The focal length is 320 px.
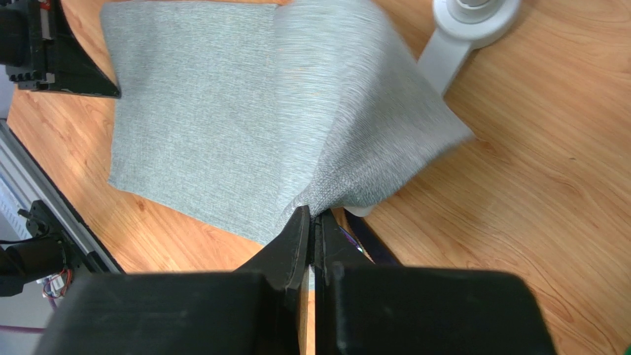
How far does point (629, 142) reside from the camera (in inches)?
8.53

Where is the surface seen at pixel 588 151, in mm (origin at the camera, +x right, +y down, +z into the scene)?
(200, -18, 227)

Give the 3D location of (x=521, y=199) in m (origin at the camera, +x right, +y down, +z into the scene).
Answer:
(0.166, 0.018, 0.248)

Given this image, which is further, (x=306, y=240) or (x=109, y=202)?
(x=109, y=202)

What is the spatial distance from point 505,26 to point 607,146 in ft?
0.364

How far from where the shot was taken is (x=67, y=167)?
0.507 metres

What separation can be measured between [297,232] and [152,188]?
0.381m

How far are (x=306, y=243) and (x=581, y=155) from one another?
0.240 meters

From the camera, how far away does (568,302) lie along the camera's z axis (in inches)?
9.59

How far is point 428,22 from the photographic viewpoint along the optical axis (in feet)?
0.852

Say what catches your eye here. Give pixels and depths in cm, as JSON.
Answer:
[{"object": "cloth", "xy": [222, 110], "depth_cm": 36.0}]

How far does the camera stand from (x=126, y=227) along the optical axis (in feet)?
1.518

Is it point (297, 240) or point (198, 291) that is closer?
point (198, 291)

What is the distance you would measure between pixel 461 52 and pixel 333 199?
0.175 m

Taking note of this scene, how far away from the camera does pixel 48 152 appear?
52.5cm

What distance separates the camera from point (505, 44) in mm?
239

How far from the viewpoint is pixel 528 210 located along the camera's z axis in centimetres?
24.7

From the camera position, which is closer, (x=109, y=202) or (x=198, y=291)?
(x=198, y=291)
